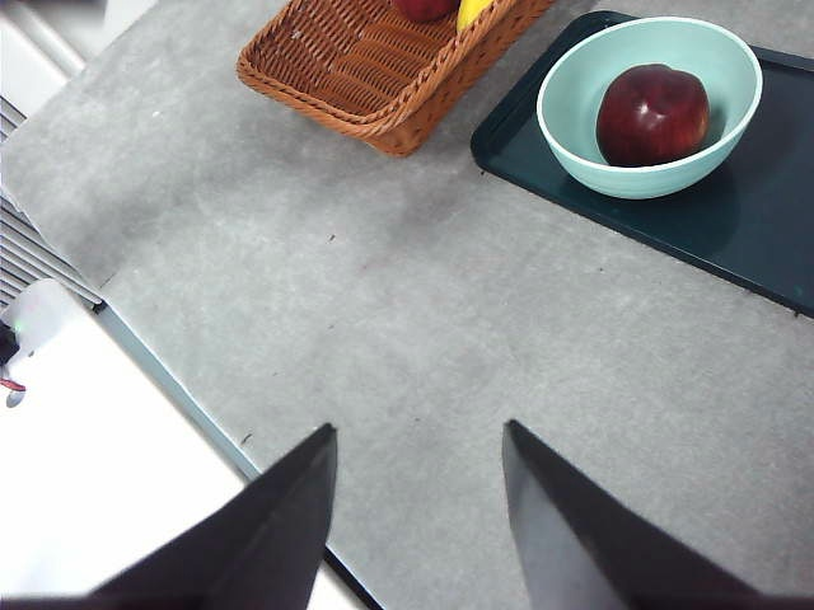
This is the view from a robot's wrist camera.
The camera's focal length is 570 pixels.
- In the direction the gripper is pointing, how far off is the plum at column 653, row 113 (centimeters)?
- 23.6 centimeters
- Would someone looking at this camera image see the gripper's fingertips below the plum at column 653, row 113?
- yes
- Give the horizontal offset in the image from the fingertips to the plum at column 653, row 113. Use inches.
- right by 5.2 inches
